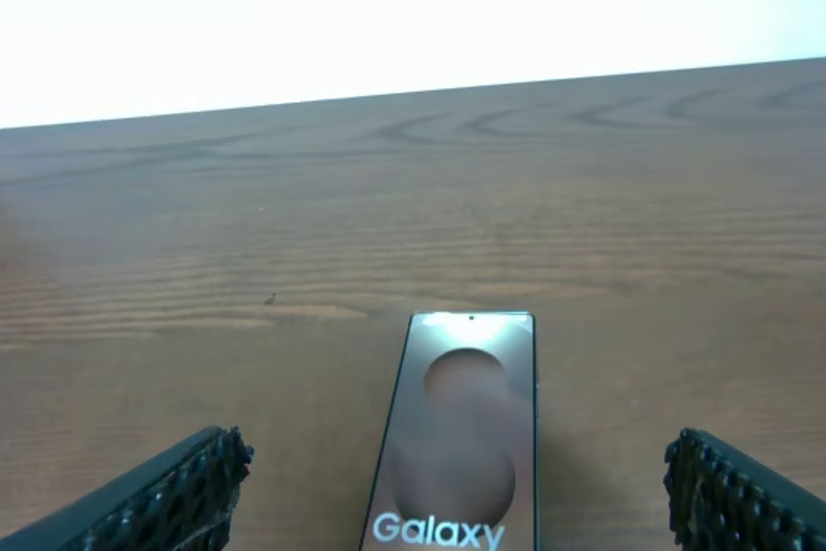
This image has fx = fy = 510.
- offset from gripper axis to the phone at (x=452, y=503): 0.2 centimetres left, then 11.7 centimetres down
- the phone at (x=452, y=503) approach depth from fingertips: 8.7 centimetres
